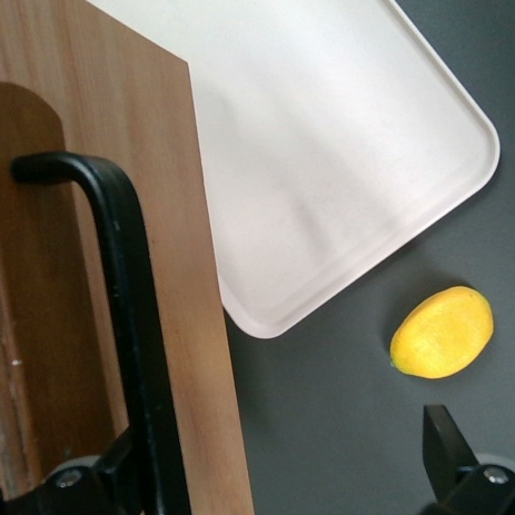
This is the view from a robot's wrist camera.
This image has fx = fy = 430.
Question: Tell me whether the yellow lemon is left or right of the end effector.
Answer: right

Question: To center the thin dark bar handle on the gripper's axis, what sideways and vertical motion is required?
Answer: 0.040 m to the left and 0.053 m up

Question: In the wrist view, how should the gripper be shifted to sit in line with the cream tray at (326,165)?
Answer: 0.014 m to the right and 0.110 m up

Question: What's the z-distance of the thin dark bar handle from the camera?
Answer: approximately 0.111 m

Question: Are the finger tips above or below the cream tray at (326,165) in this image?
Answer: below

